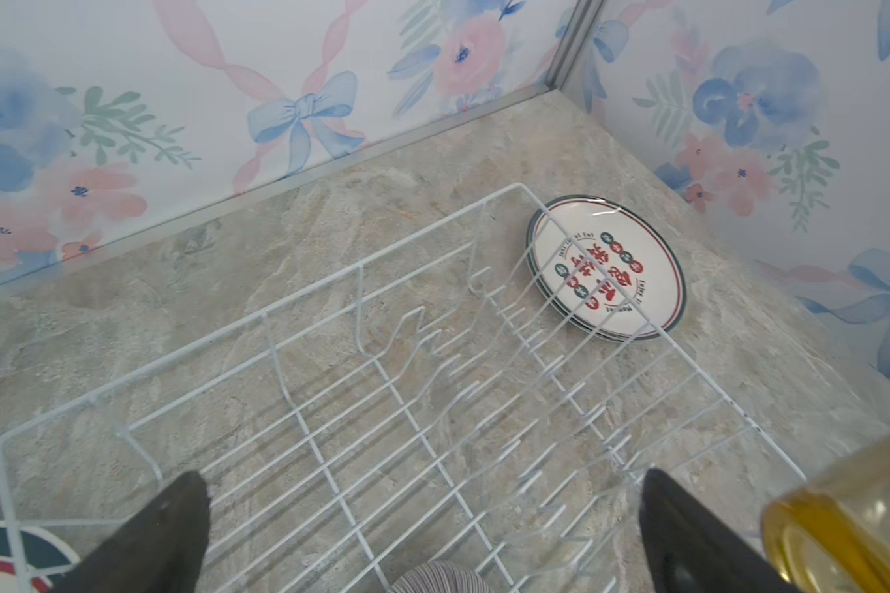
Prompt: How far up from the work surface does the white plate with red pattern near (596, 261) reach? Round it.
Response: 11 centimetres

